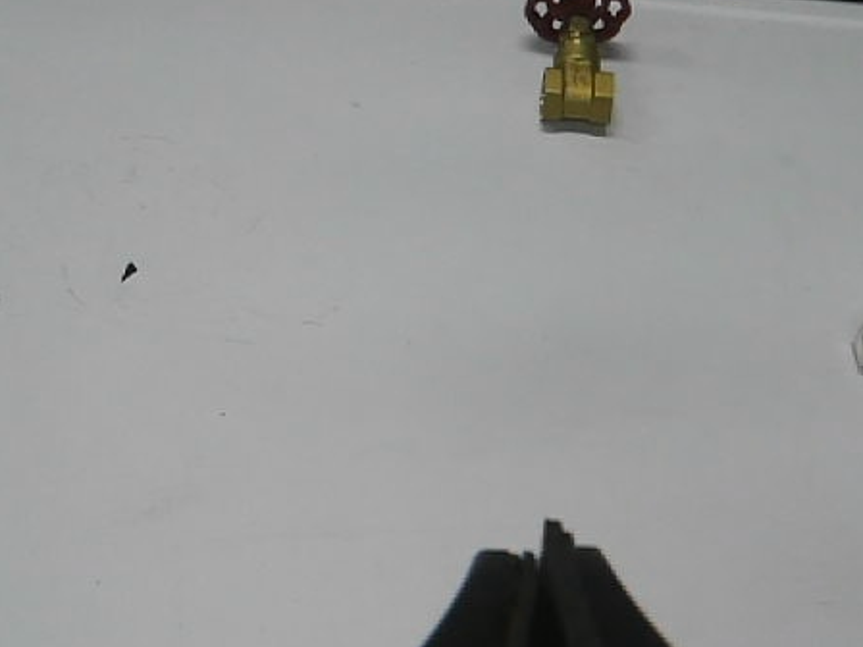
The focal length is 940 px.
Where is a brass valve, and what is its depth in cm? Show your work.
Pixel: (578, 91)
Edges: (549, 67), (609, 71)
Apparent span = sqrt((609 - 549)**2 + (71 - 67)**2) = 60 px
True span ~ 2.9 cm
Depth = focal length * true span / apparent span = 940 * 2.9 / 60 = 45.4 cm
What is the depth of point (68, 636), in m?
0.31
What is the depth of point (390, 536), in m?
0.34
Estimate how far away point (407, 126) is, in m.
0.45
